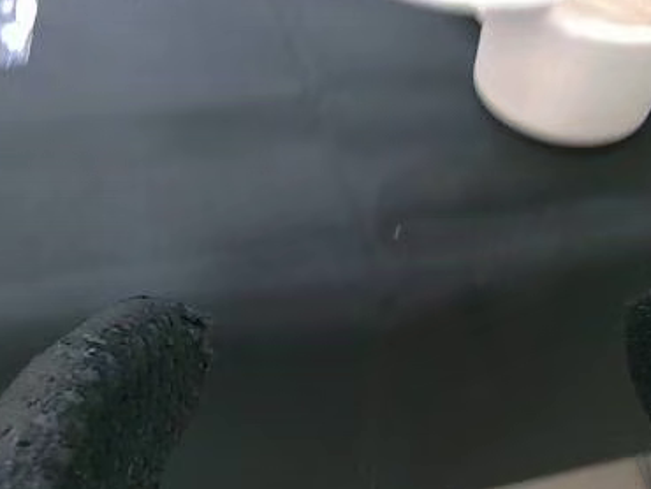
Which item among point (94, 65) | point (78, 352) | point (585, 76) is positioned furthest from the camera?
point (94, 65)

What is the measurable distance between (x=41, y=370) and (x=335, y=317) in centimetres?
13.5

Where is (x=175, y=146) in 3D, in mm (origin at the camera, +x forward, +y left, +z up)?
(232, 47, 31)

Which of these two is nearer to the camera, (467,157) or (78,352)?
(78,352)

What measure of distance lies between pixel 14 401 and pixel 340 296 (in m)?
0.141

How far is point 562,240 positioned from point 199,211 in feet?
0.355

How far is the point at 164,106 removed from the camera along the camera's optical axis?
9.57 inches

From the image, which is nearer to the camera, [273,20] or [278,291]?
[278,291]

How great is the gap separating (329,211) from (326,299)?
2.8 centimetres

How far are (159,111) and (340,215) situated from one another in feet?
0.241

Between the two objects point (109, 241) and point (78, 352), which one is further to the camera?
point (109, 241)

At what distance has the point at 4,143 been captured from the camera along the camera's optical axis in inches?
9.06

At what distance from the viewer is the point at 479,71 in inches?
9.14

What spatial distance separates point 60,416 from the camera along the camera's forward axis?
68mm

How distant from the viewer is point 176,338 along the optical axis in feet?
0.311

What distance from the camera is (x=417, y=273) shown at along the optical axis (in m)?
0.209

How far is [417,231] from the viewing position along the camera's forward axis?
21.3 cm

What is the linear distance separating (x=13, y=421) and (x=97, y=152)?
174 millimetres

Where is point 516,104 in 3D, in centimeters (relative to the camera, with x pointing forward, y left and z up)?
(22.1, -6.0, 4.3)

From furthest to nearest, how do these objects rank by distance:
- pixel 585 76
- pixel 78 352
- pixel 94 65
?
pixel 94 65, pixel 585 76, pixel 78 352

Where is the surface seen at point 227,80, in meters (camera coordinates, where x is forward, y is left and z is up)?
(0.252, 0.033, 0.057)

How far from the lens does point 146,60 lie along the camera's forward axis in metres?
0.257

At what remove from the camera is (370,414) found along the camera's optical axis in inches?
8.91
